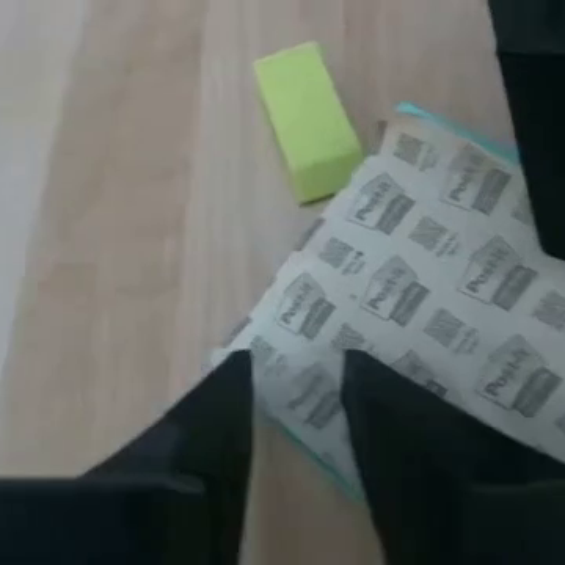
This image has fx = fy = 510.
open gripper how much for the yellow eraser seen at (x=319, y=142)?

roughly 1.8 cm

